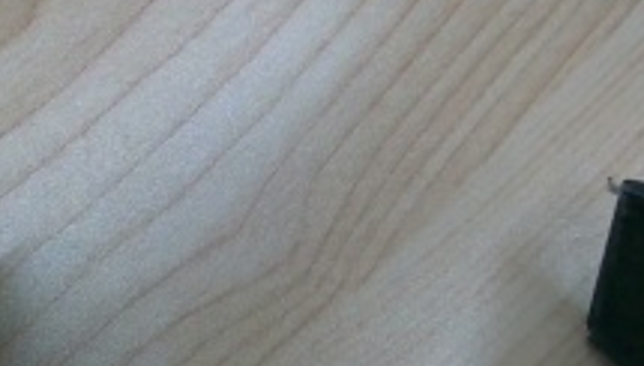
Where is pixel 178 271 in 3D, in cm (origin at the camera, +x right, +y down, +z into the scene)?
(-2.2, 1.4, 9.7)

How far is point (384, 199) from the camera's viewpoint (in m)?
0.11

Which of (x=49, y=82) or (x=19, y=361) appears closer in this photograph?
(x=19, y=361)

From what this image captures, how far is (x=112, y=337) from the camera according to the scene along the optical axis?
0.299 feet

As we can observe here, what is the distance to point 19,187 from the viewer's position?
9.9cm

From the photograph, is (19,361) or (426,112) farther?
(426,112)

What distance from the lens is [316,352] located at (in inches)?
3.74

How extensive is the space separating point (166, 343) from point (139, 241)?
0.02 metres

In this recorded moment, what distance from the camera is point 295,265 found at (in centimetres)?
10.0

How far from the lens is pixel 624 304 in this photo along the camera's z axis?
0.09 m

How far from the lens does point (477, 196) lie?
11.0 centimetres

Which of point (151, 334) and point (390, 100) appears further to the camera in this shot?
point (390, 100)

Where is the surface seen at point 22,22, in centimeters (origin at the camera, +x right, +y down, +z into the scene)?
(-5.4, -2.9, 11.3)

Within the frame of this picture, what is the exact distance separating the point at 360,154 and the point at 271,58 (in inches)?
0.94

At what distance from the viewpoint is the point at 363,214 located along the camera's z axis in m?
0.11

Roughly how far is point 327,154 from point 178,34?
35 mm

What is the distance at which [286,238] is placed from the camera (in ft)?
0.34

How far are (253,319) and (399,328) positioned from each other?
0.86 inches

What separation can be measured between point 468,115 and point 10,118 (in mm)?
78

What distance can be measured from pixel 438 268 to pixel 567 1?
0.197 ft

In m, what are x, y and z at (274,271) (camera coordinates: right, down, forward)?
(-0.008, 0.014, 0.099)
